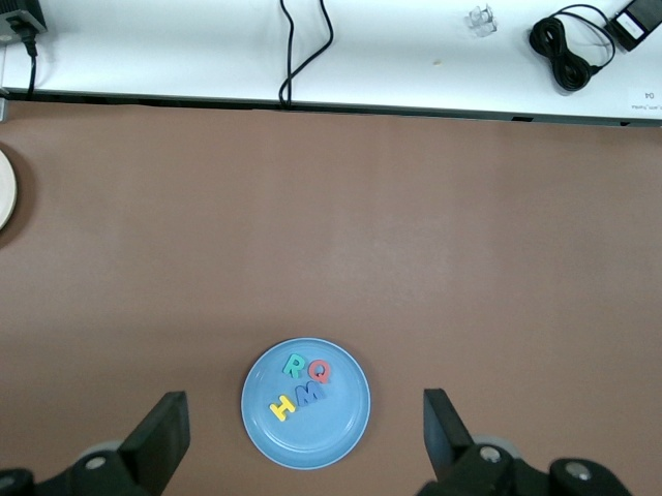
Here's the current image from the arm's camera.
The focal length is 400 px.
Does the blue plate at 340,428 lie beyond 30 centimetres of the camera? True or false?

true

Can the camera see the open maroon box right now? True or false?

false

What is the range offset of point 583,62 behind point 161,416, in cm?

57 centimetres

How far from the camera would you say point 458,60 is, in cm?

71 centimetres

